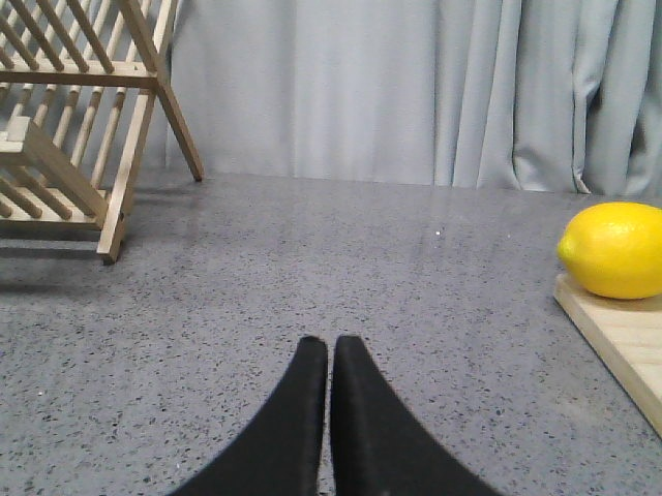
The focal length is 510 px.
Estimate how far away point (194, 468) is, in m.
0.221
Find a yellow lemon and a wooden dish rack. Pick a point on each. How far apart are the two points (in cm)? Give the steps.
Yellow lemon: pixel (610, 245), depth: about 31.7 cm
Wooden dish rack: pixel (47, 167), depth: about 33.3 cm
Difference in the image plane: about 35.9 cm
Depth difference = 33.3 - 31.7 = 1.6 cm
Total distance = sqrt(difference in the image plane^2 + depth difference^2) = sqrt(35.9^2 + 1.6^2) = 35.9 cm
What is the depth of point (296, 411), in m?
0.081
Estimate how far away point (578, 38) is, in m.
0.613
